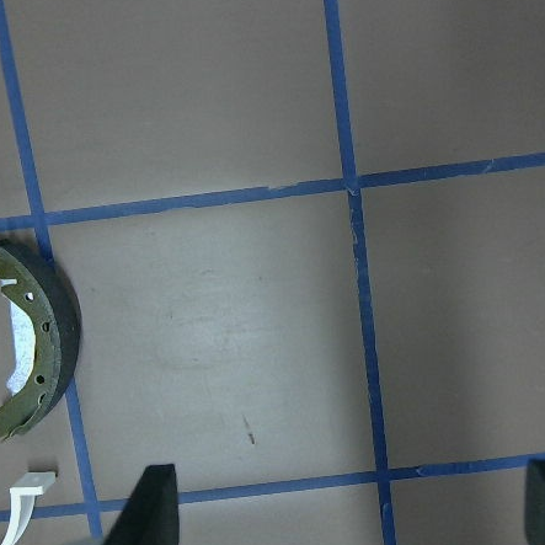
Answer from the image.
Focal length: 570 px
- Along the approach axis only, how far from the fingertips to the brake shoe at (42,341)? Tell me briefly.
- The brake shoe at (42,341) is 269 millimeters ahead.
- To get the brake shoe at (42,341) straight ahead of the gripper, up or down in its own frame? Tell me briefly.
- The gripper should go down.
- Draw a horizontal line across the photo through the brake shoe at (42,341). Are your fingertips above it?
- No.
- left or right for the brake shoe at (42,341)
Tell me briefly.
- Looks like left.
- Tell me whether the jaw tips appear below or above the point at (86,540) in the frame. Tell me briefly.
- The jaw tips appear above the point at (86,540) in the frame.
